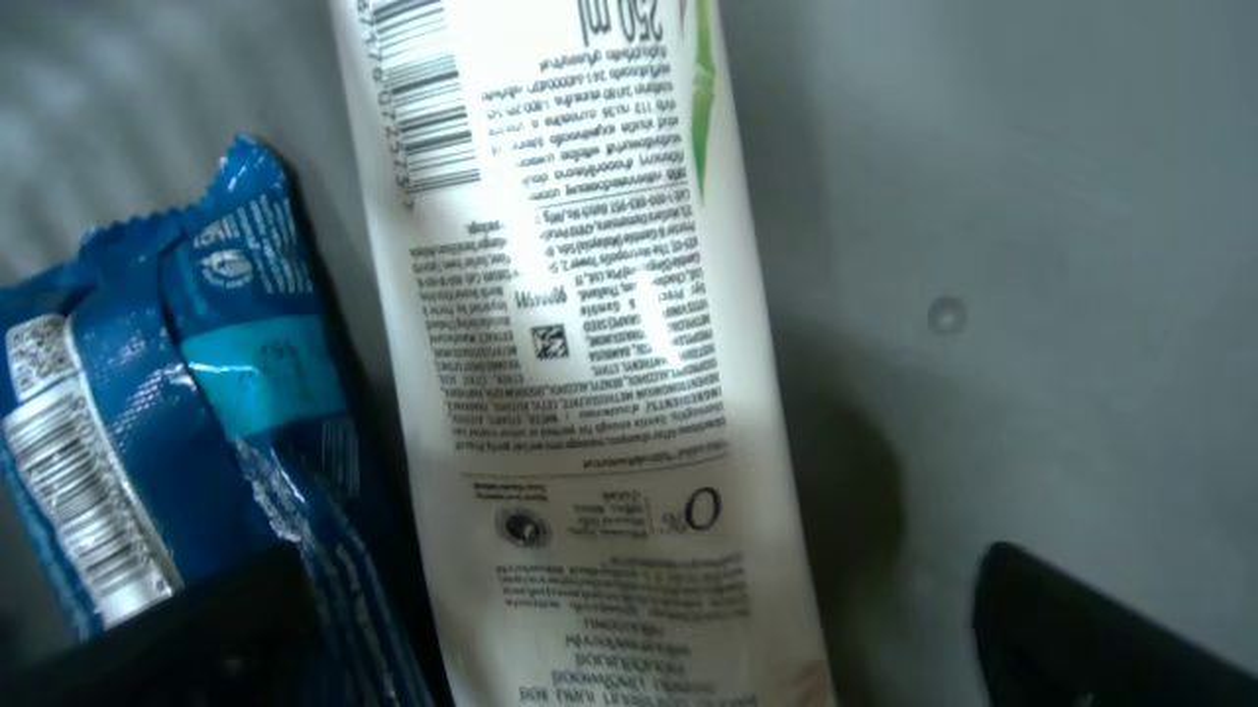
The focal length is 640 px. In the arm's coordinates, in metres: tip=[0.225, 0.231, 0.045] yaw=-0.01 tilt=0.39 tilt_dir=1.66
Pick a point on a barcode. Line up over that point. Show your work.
Barcode: pixel (67, 464)
Going straight down, the gripper lands at: (625, 580)
Offset right in the image ≈ -0.085 m
Offset up in the image ≈ 0.017 m
Image right, in the arm's axes = (cos(yaw), sin(yaw)) = (cos(-0.01), sin(-0.01)) = (1.000, -0.010)
Image up, in the arm's axes = (-sin(yaw), cos(yaw)) = (0.010, 1.000)
Move = offset right · image right + offset up · image up = -0.085 · (1.000, -0.010) + 0.017 · (0.010, 1.000) = (-0.085, 0.018) m
Goal = tip + move = (0.225, 0.231) + (-0.085, 0.018) = (0.140, 0.249) m
Distance to move = √((-0.085)² + 0.018²) = 0.087 m
Lined up to begin with (within 0.02 m)? 0.087 ≥ 0.02, so no
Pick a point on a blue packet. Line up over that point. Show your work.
Blue packet: pixel (185, 460)
Going straight down, the gripper lands at: (625, 580)
Offset right in the image ≈ -0.068 m
Offset up in the image ≈ 0.017 m
Image right, in the arm's axes = (cos(yaw), sin(yaw)) = (cos(-0.01), sin(-0.01)) = (1.000, -0.010)
Image up, in the arm's axes = (-sin(yaw), cos(yaw)) = (0.010, 1.000)
Move = offset right · image right + offset up · image up = -0.068 · (1.000, -0.010) + 0.017 · (0.010, 1.000) = (-0.068, 0.018) m
Goal = tip + move = (0.225, 0.231) + (-0.068, 0.018) = (0.157, 0.249) m
Distance to move = √((-0.068)² + 0.018²) = 0.070 m
Lined up to begin with (within 0.02 m)? 0.070 ≥ 0.02, so no
